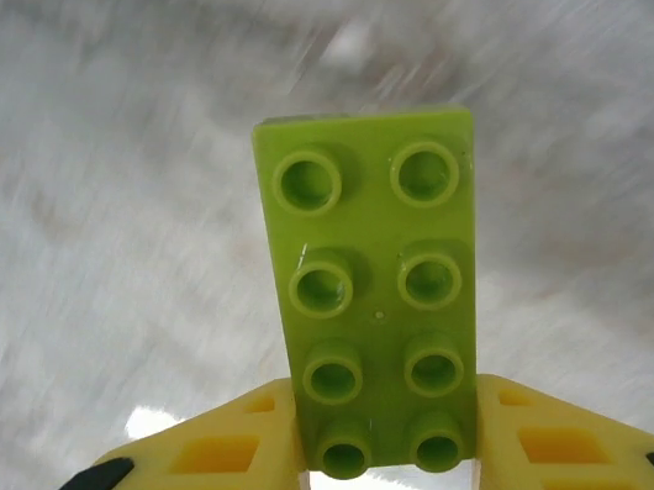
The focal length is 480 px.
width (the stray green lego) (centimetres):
3
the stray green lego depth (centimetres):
7
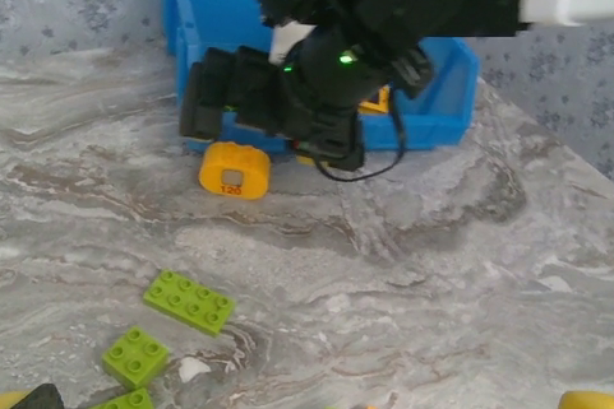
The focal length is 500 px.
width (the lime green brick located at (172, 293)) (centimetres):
3
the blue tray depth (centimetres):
58
